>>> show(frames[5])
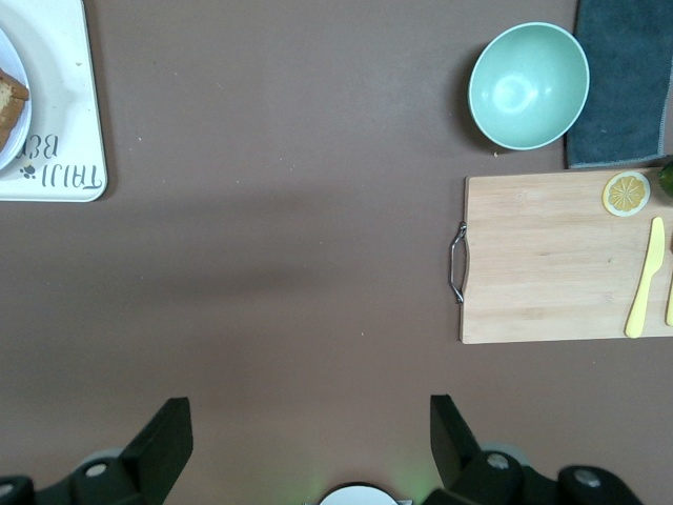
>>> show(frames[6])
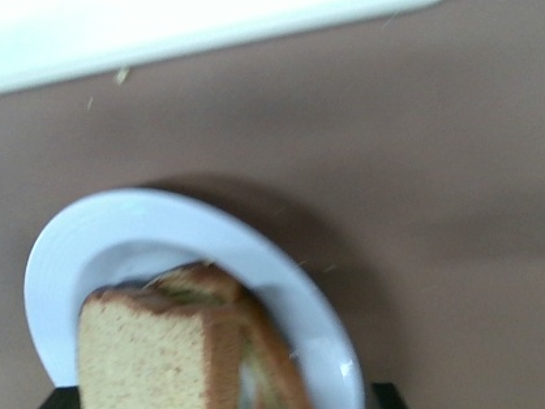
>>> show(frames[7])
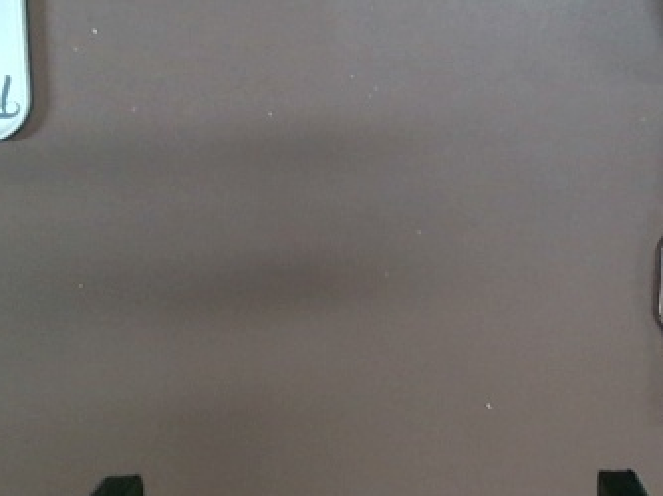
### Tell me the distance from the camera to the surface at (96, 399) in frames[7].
about 632 millimetres

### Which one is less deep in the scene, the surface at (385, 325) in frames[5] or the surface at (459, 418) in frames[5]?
the surface at (459, 418) in frames[5]

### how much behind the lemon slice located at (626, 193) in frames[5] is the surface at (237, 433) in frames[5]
about 121 millimetres

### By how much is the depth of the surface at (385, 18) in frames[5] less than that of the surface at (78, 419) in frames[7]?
157 millimetres

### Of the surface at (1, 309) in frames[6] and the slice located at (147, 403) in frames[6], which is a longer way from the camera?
the surface at (1, 309) in frames[6]

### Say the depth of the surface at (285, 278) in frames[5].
about 570 millimetres

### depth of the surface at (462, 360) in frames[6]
about 261 millimetres

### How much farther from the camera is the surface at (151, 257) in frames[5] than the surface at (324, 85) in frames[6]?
331 millimetres

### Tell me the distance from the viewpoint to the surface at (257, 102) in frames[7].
about 553 millimetres

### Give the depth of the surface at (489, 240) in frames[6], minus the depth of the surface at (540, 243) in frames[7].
-319 millimetres

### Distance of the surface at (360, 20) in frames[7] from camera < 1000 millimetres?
yes

